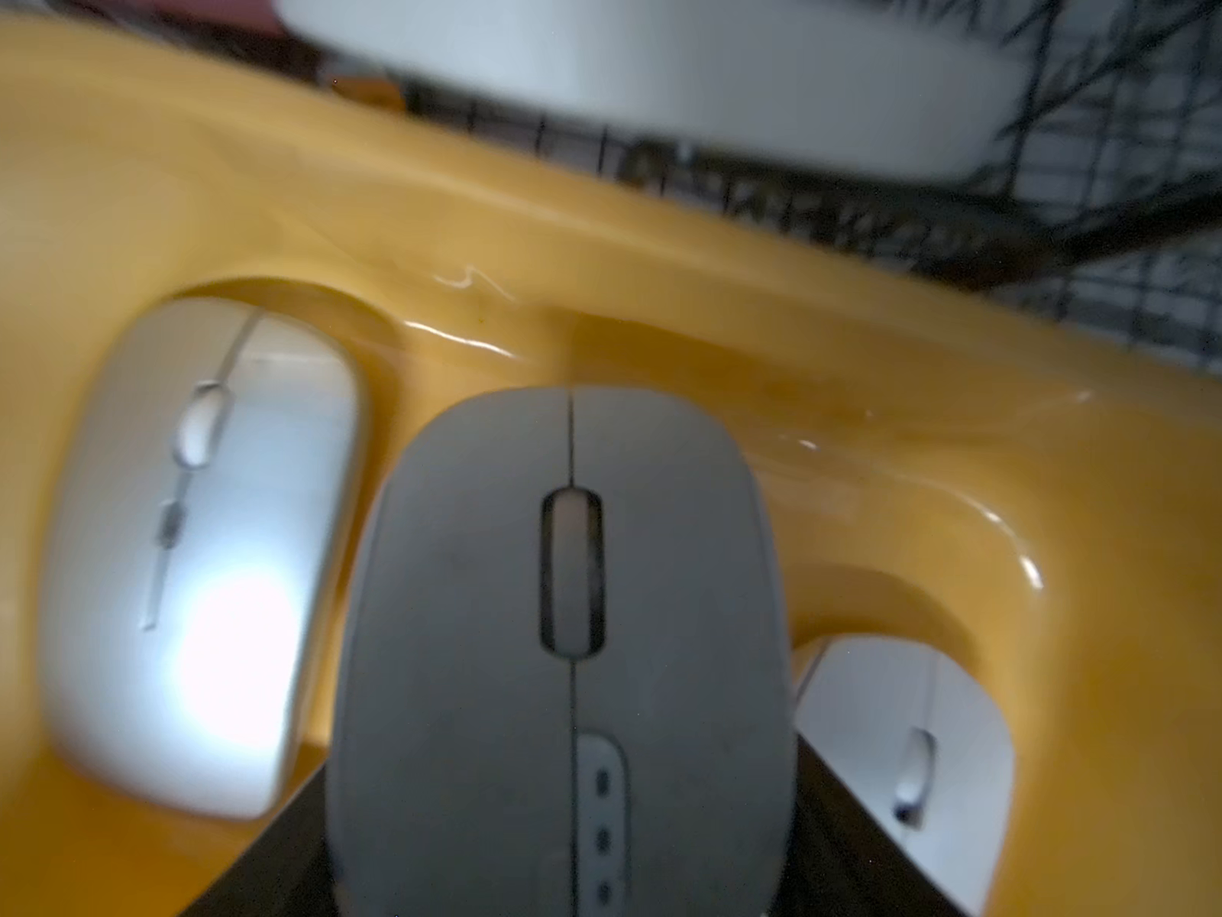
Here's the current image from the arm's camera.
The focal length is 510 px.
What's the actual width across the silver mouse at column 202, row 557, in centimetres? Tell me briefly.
The real width of the silver mouse at column 202, row 557 is roughly 5.4 centimetres.
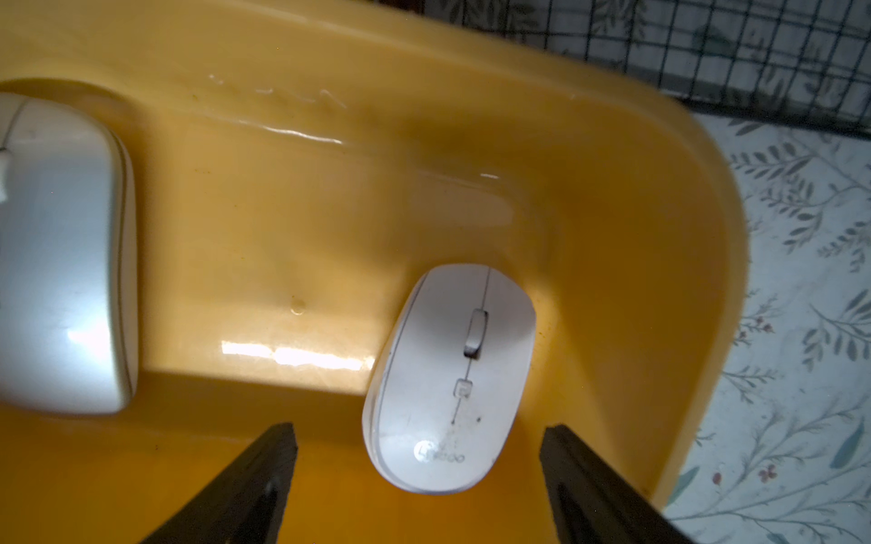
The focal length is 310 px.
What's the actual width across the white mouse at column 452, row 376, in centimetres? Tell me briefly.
The real width of the white mouse at column 452, row 376 is roughly 5.8 centimetres.
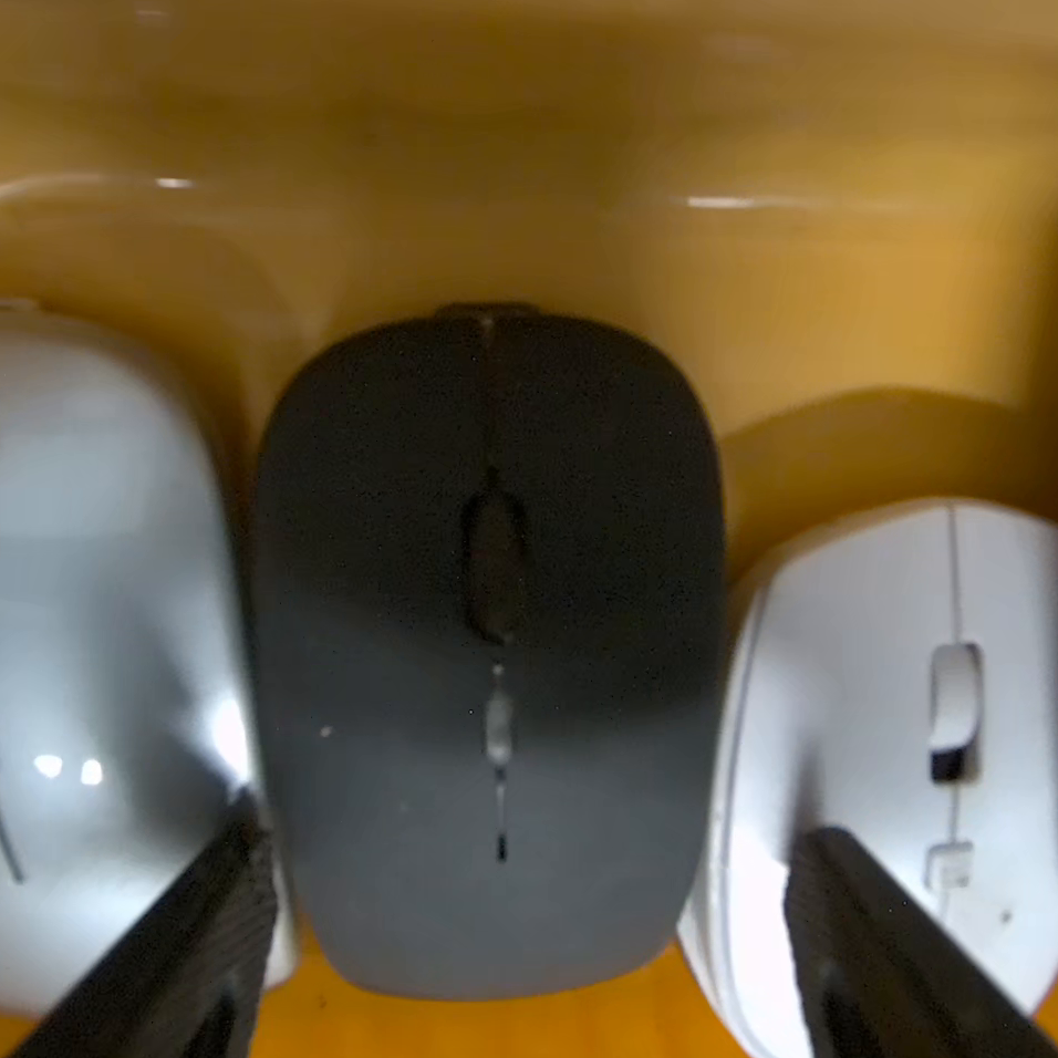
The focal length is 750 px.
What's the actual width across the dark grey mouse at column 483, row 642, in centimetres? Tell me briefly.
The real width of the dark grey mouse at column 483, row 642 is roughly 5.3 centimetres.
